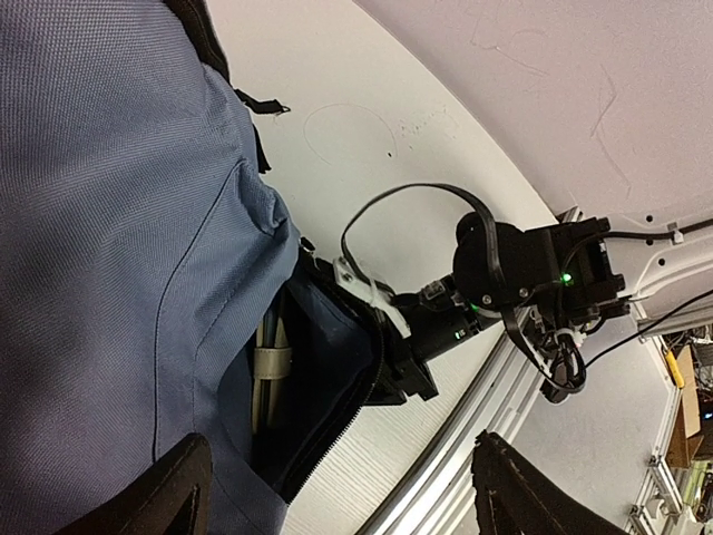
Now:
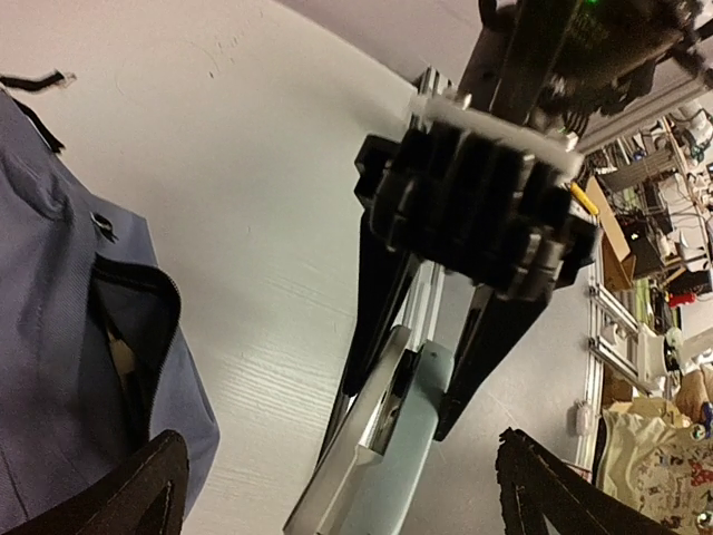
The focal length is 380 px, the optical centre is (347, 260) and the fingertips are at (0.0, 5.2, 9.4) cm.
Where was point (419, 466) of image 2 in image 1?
out of view
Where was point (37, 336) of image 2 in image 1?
[211, 323]
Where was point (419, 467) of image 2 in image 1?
out of view
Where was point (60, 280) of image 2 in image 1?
[253, 284]
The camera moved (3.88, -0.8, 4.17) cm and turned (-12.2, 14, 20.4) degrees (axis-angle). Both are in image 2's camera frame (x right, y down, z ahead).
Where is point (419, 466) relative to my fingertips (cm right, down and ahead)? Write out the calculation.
Match in image 1: out of view, so can't triangulate
Estimated depth ≈ 12.7 cm
Right of the camera ≈ 2.7 cm
Down from the camera ≈ 7.7 cm
Offset = (right, down, depth) - fingertips = (2.7, 7.7, 12.7) - (0.0, 5.2, 9.4) = (2.7, 2.5, 3.3) cm
Between the fingers? no
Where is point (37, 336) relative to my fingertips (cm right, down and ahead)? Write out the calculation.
Match in image 1: (211, 323)
Lens distortion: too large to triangulate
Estimated depth ≈ 13.9 cm
Right of the camera ≈ -15.0 cm
Down from the camera ≈ 3.6 cm
Offset = (right, down, depth) - fingertips = (-15.0, 3.6, 13.9) - (0.0, 5.2, 9.4) = (-15.0, -1.6, 4.5) cm
Between the fingers? no
